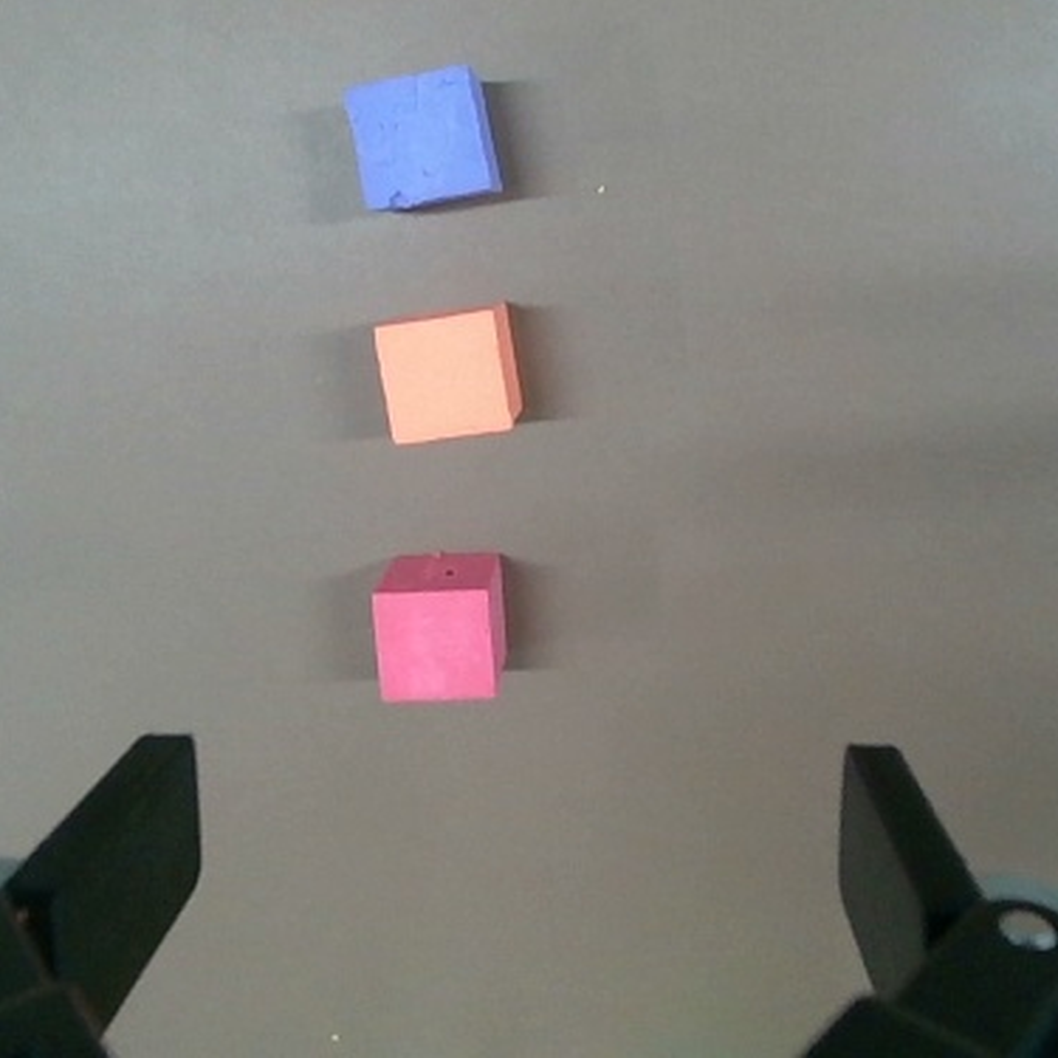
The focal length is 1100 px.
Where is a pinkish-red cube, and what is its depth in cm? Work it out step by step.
Position in the image: (438, 633)
Opposite edges: (438, 554), (438, 701)
Apparent size = 701 − 554 = 147 px
Physical size ≈ 7.8 cm
Distance from the camera = focal length × physical size / apparent size = 1100 × 7.8 / 147 = 58.4 cm
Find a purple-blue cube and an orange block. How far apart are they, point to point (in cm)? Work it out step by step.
Purple-blue cube: pixel (424, 142), depth ≈ 51.9 cm
Orange block: pixel (447, 379), depth ≈ 53.7 cm
Gap across the image ≈ 11.3 cm
Depth gap = 53.7 − 51.9 = 1.8 cm
Distance = √(gap across the image² + depth gap²) = √(11.3² + 1.8²) = 11.4 cm
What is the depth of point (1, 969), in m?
0.10
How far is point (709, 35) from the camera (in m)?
0.57
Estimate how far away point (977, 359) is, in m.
0.59
